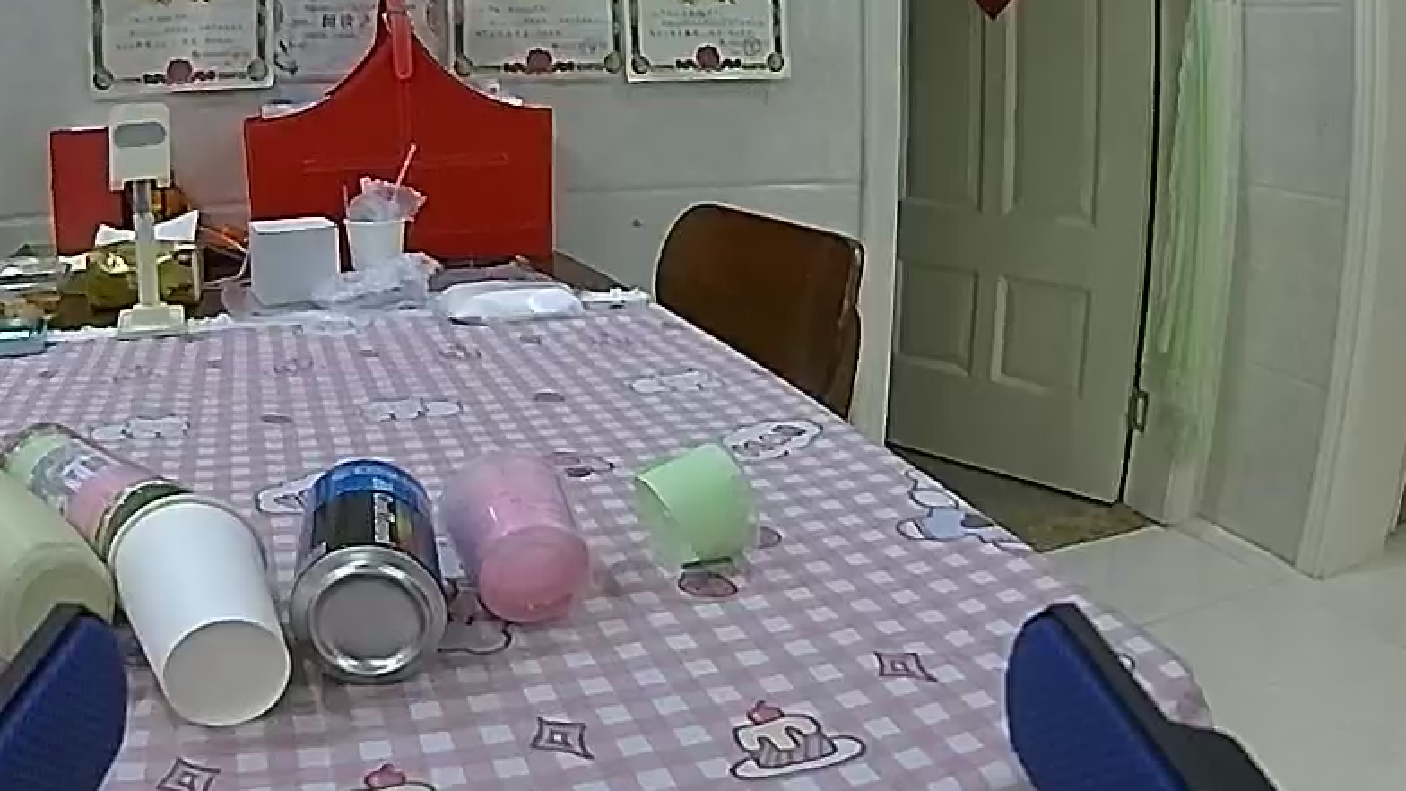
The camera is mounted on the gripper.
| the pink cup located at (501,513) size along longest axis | 3.4 inches. |
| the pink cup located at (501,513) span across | 2.1 inches. |
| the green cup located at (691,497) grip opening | 2.2 inches. |
